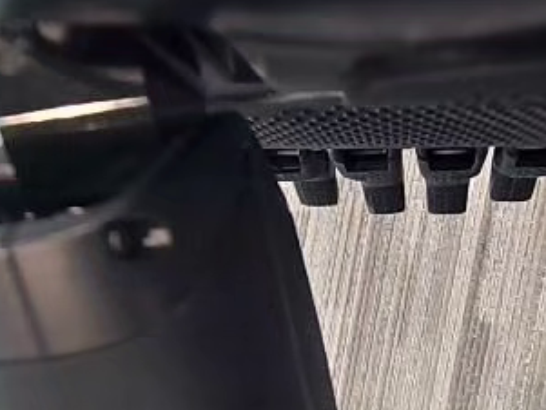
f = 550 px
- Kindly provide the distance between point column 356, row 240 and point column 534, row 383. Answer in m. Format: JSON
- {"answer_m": 0.266}
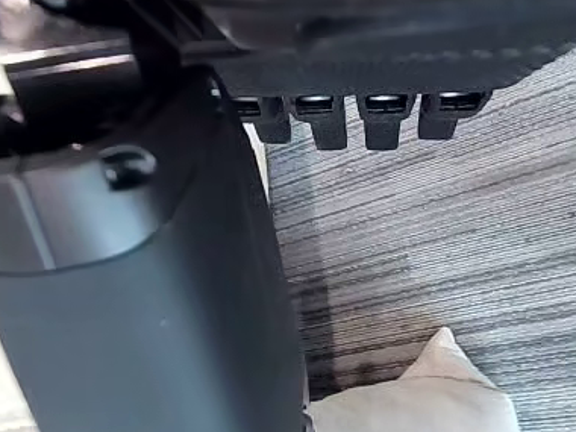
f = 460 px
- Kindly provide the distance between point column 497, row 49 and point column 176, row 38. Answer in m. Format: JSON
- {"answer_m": 0.044}
